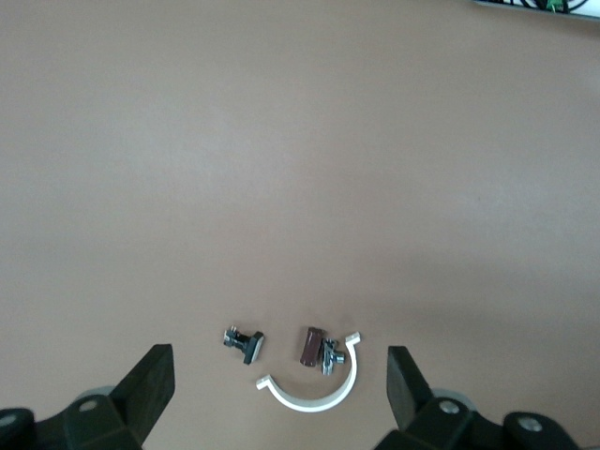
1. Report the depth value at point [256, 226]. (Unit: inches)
~24.7in
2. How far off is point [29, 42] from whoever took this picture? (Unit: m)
~0.621m
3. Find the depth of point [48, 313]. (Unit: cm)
~65.6cm
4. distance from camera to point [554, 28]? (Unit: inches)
~22.9in
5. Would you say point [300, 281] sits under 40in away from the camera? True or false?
true
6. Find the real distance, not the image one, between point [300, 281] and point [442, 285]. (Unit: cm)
~24.2cm
